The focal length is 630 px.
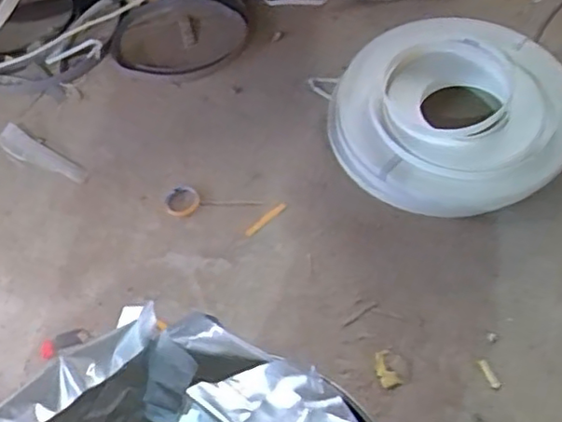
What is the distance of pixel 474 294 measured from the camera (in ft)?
3.14

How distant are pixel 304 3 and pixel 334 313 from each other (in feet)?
2.30

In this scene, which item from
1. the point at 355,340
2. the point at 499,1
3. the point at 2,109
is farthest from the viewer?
the point at 499,1

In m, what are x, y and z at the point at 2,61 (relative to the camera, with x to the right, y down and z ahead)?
(-0.540, -0.291, 1.206)

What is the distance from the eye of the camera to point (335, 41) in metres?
1.28

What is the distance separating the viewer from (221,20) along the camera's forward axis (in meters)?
1.27

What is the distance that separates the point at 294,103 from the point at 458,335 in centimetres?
51.6

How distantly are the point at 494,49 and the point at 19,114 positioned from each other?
869mm

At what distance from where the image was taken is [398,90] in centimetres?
104.5

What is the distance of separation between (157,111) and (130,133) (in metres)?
0.07

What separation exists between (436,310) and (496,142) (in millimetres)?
291

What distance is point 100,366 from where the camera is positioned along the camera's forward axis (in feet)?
1.20

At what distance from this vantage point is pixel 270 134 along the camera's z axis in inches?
44.65

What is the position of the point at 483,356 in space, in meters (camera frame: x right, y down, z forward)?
(0.291, 0.210, 0.905)

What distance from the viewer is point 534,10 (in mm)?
1361

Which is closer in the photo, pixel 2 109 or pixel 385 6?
pixel 2 109

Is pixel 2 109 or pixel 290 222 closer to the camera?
pixel 290 222

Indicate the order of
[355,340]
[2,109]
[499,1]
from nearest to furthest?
[355,340]
[2,109]
[499,1]

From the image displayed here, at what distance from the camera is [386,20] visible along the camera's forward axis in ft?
4.47

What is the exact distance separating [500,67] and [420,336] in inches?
19.47

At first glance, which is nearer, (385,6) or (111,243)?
(111,243)

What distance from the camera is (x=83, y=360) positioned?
36.4 cm

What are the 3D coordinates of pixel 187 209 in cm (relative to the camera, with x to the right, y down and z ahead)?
(-15.4, -0.3, 103.4)
